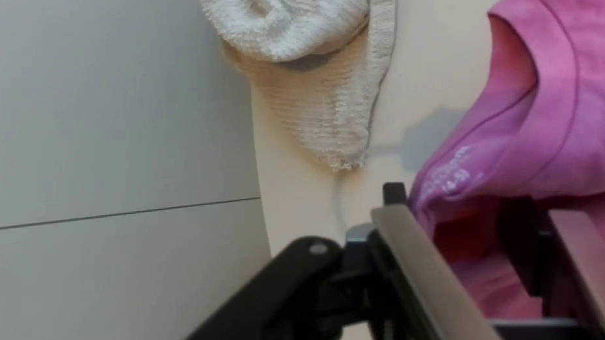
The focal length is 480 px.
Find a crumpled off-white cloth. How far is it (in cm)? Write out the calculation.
Pixel: (300, 2)
Edge pixels: (222, 40), (393, 40)
Size in the image = 393 - 222 = 171 px
Actual size: about 10.9 cm
Depth = focal length * actual size / size in the image = 480 * 10.9 / 171 = 30.6 cm
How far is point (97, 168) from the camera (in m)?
0.681
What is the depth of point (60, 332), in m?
0.743
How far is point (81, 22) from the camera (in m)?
0.572
